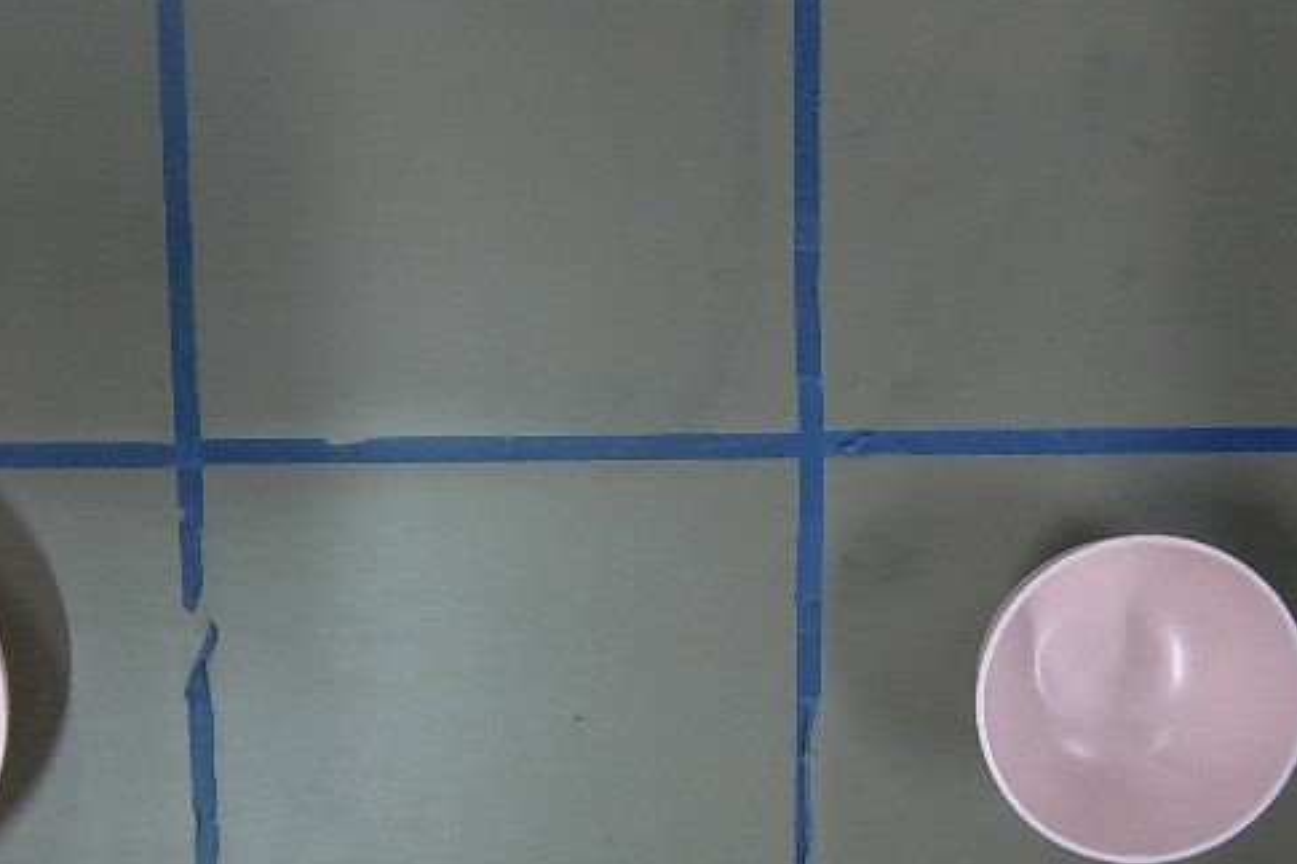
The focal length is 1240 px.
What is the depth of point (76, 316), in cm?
47.6
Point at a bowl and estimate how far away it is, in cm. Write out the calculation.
Location: (1143, 686)
Edge pixels: (1144, 536), (1144, 862)
Apparent size = 862 - 536 = 326 px
True size ~ 12.1 cm
Depth = focal length * true size / apparent size = 1240 * 12.1 / 326 = 46.0 cm
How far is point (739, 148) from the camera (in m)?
0.47
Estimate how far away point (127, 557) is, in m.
0.48
